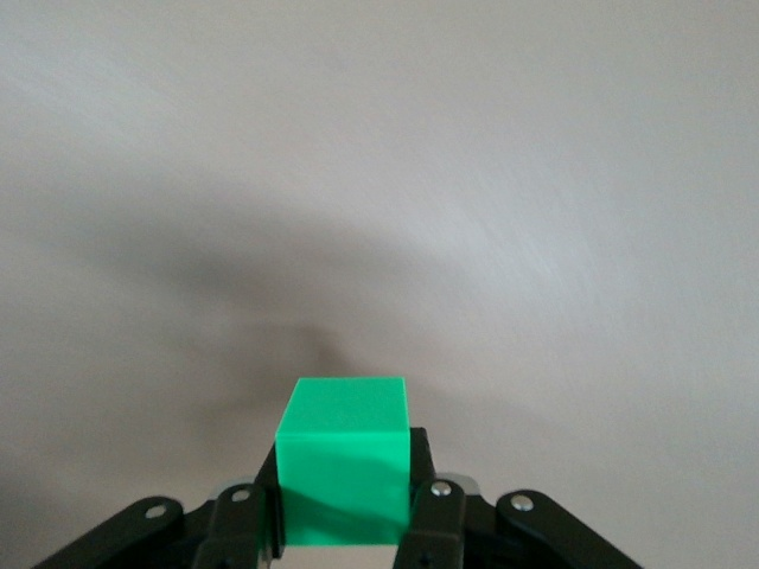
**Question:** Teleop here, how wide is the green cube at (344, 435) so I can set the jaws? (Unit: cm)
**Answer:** 3.5 cm

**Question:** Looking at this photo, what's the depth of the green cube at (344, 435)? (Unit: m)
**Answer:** 0.119 m

